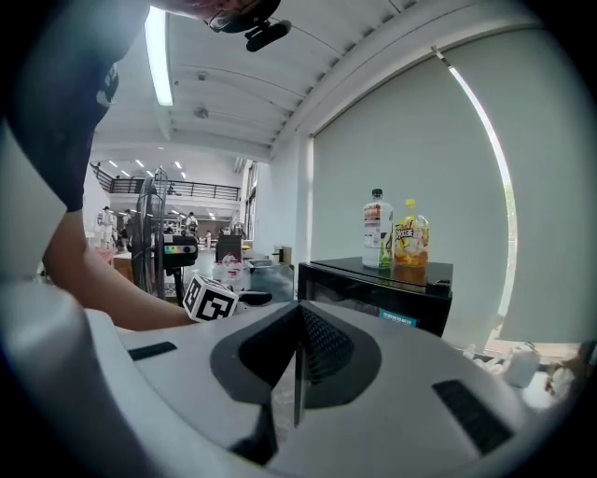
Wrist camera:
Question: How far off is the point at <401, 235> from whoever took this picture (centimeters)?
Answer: 38.4 centimeters.

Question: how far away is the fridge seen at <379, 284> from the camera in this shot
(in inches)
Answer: 9.1 inches.

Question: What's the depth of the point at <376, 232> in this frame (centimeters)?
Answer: 35.7 centimeters.

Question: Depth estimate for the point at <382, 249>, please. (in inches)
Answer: 13.7 inches.

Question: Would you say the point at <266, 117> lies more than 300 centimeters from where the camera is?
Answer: No.

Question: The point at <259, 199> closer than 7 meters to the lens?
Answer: Yes.

